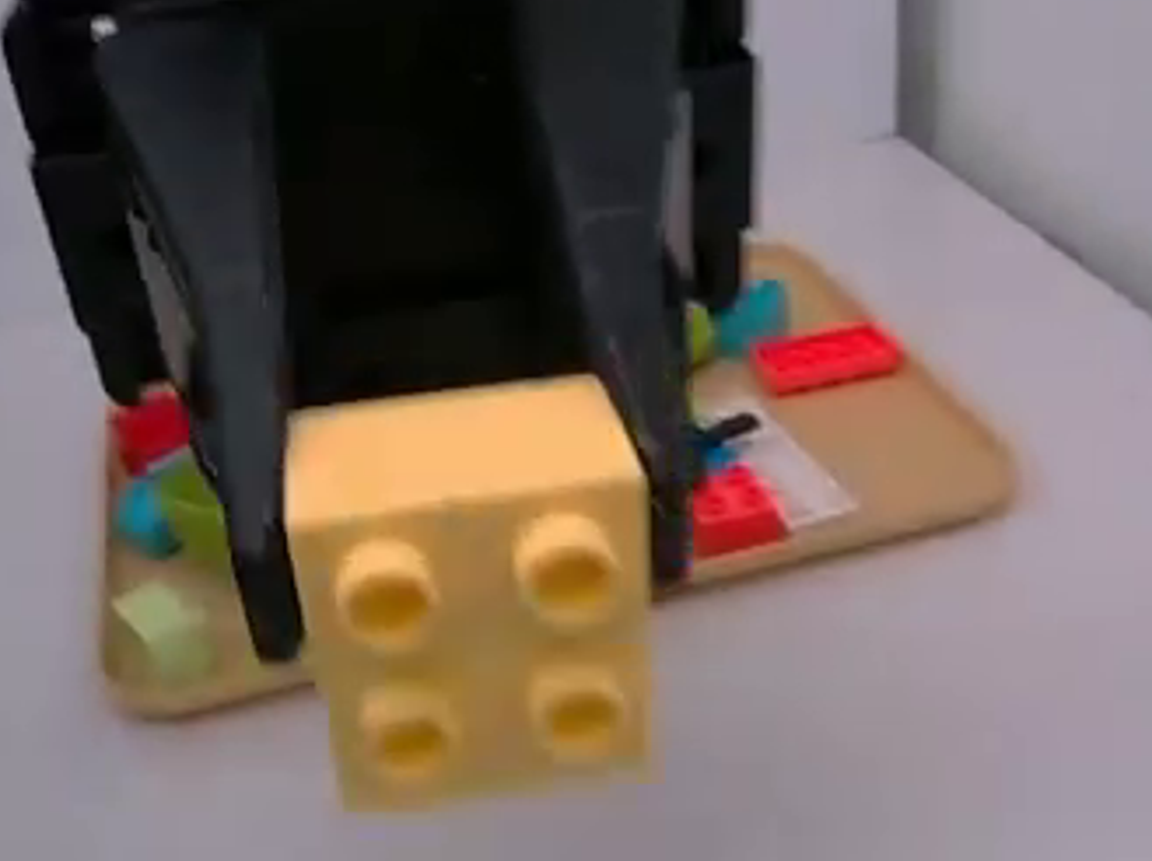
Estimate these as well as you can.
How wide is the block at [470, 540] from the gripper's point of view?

About 2.9 centimeters

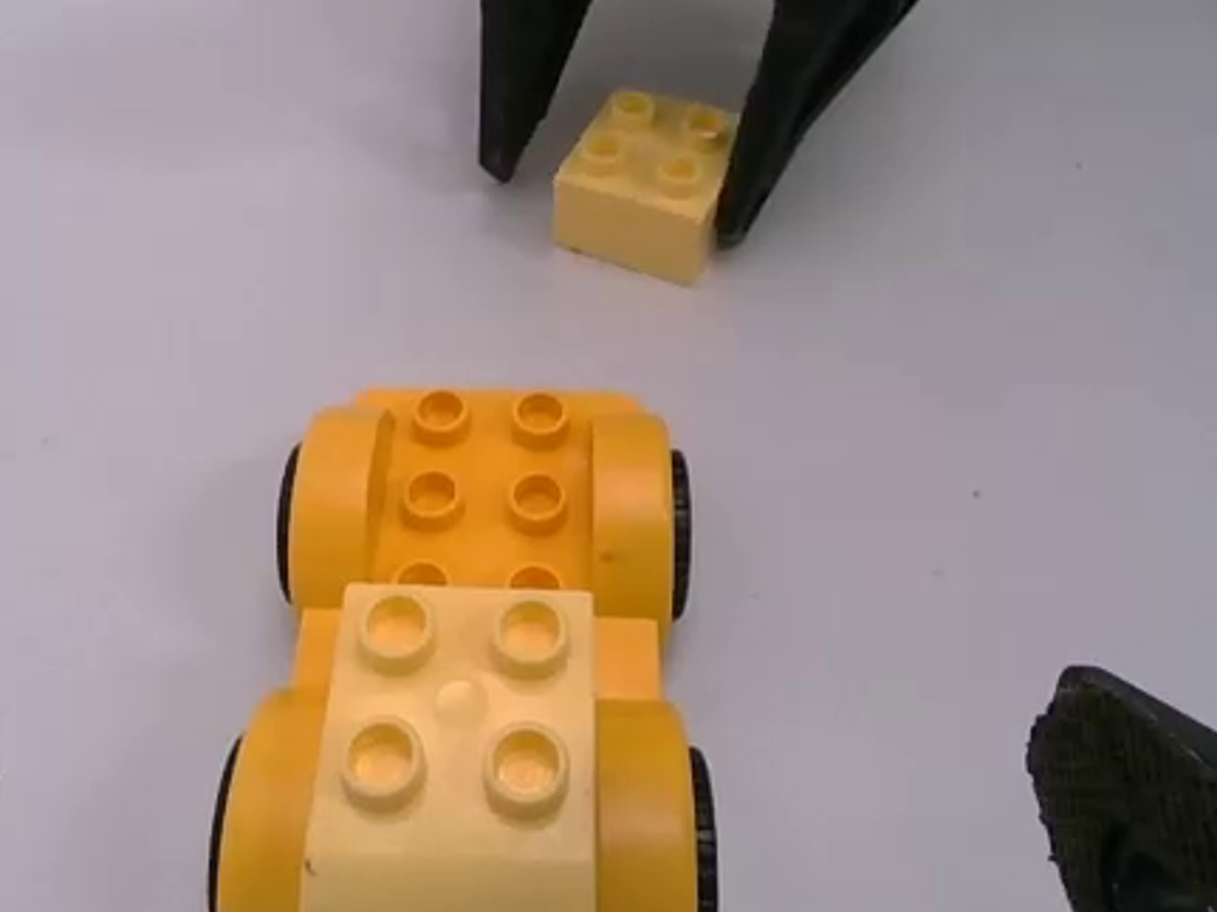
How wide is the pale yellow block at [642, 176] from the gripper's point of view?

About 3.2 centimeters

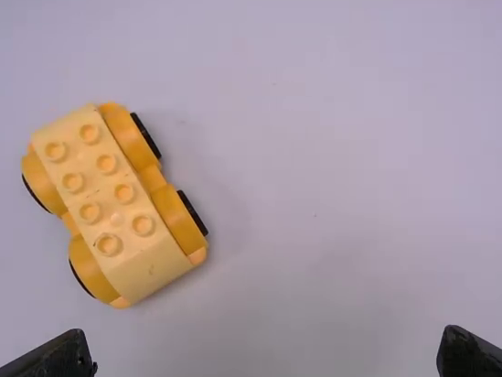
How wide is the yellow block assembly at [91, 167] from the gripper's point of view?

About 5.0 centimeters

